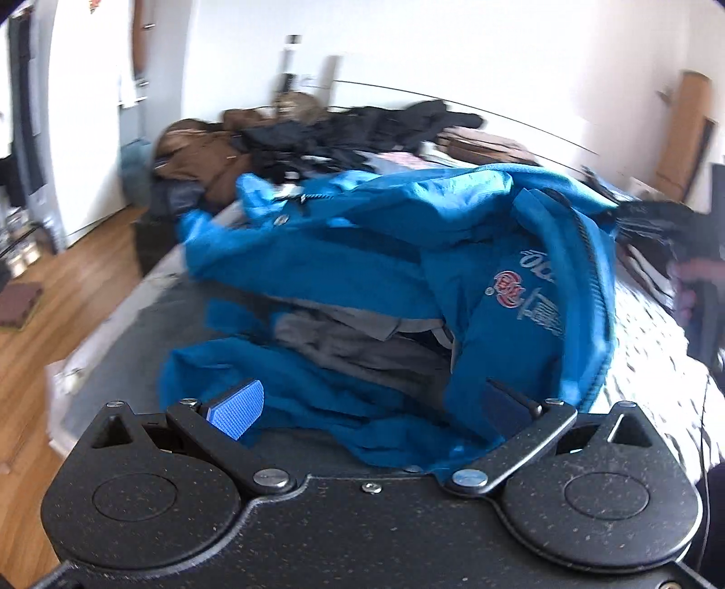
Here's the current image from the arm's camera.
Of the spot at pixel column 198, row 193 and the spot at pixel column 244, row 50, nearest the camera position is the spot at pixel column 198, row 193.
Of the spot at pixel column 347, row 85 and the spot at pixel column 114, row 318, nearest the camera position is the spot at pixel column 114, row 318.
Of the spot at pixel column 638, row 305 and the spot at pixel column 545, row 127, nearest the camera position is the spot at pixel column 638, row 305.
The spot at pixel column 384, row 80 sits 165 centimeters from the camera.
The Euclidean distance from the spot at pixel column 347, row 85 to the spot at pixel column 545, row 127 measures 122 centimeters.
From the spot at pixel column 114, row 318 to the spot at pixel column 384, row 80 it is 183 centimeters.
